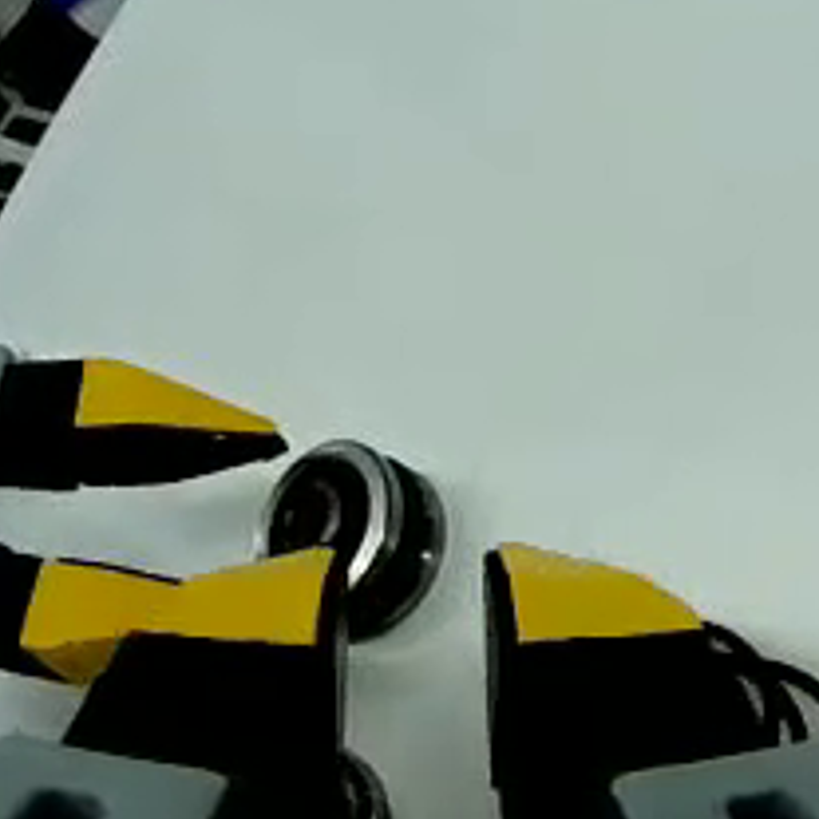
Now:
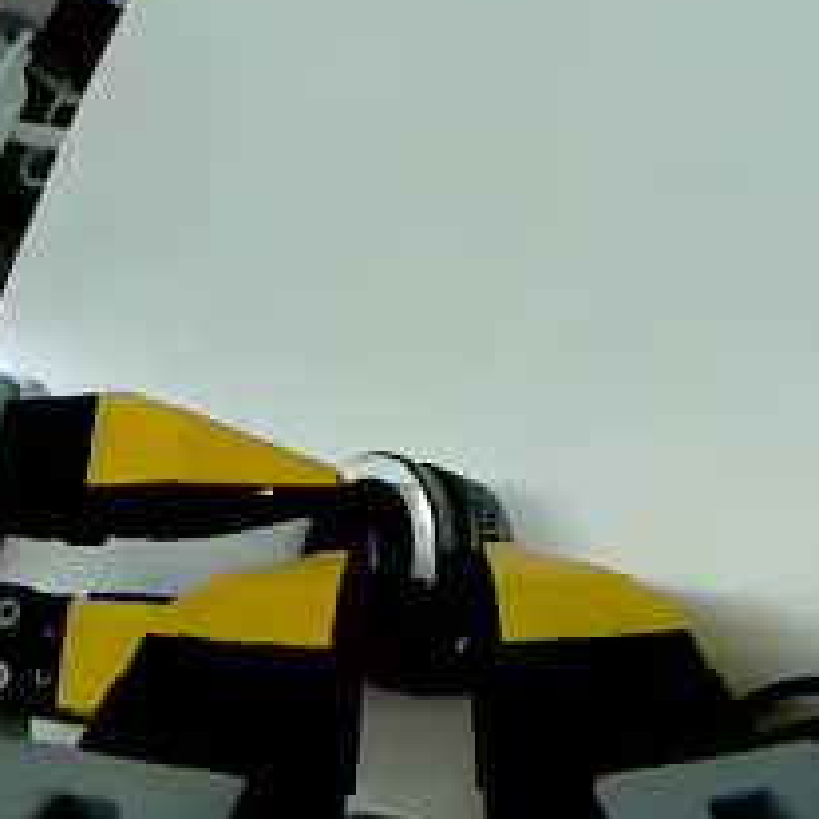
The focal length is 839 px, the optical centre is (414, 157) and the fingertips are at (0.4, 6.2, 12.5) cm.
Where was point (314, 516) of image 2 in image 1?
[287, 499]
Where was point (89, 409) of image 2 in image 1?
[76, 372]
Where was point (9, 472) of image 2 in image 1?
[1, 423]
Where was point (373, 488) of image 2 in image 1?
[341, 470]
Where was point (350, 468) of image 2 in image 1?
[328, 444]
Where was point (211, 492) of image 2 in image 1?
[178, 436]
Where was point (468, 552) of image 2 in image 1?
[428, 539]
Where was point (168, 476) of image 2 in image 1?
[145, 420]
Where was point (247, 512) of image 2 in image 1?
[204, 459]
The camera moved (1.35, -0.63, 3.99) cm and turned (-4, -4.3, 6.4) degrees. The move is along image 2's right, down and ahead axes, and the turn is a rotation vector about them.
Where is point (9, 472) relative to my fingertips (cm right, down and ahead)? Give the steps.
In image 1: (1, 423)
Lens distortion: too large to triangulate
Depth ≈ 13.9 cm
Right of the camera ≈ -7.7 cm
Down from the camera ≈ 6.0 cm
From the fingertips = (right, down, depth) − fingertips = (-7.7, 6.0, 13.9) − (0.4, 6.2, 12.5) = (-8.1, -0.2, 1.4) cm
Would closing now pinch that exact spot? no
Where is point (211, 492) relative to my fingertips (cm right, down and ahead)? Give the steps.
In image 1: (178, 436)
Lens distortion: large, but it mostly cancels out here
Corrected for the turn = (178, 436) rotated by (4, 4.3, -6.4) degrees = (277, 388)
Parallax in y = 388 − 492 = -104 px
Pixels from centre = 388 − 157 = 231 px
Depth = (focal length × move down − pixels from centre × move ahead) ÷ parallax = (839 × (-0.63) − 231 × 3.99) ÷ (-104) = (-528.57 − 921.69) ÷ (-104) = -1450.26 ÷ (-104) = 13.9 cm
Right of the camera ≈ -3.6 cm
Down from the camera ≈ 6.0 cm
From the fingertips = (right, down, depth) − fingertips = (-3.6, 6.0, 13.9) − (0.4, 6.2, 12.5) = (-4.0, -0.2, 1.4) cm
Would closing now pinch that exact spot? maybe
